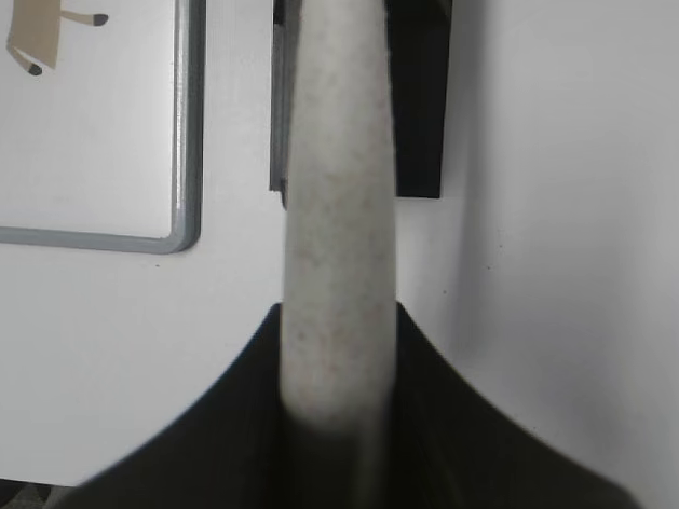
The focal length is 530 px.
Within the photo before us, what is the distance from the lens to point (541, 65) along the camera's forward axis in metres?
0.226

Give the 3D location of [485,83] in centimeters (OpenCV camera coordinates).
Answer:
(6.4, -7.5, 22.9)

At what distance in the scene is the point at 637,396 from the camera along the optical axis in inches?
9.68

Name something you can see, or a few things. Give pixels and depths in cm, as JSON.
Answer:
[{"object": "black knife stand", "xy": [418, 93], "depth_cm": 22.8}]

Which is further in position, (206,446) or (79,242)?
(79,242)

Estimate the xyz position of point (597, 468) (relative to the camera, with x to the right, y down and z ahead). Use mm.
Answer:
(121, 100, 254)

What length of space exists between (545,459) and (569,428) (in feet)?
0.693

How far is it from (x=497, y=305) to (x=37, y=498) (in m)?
0.257

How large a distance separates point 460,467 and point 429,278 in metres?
0.185

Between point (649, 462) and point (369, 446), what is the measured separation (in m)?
0.231

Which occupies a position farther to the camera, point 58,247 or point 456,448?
point 58,247

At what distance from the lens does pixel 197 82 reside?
238mm

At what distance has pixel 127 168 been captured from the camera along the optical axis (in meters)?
0.243

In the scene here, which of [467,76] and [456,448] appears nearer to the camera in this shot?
[456,448]

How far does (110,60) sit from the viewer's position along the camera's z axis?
0.235 metres

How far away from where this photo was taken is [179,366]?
26.5cm

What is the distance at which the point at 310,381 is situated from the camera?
0.077 m

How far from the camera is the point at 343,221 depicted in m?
0.072
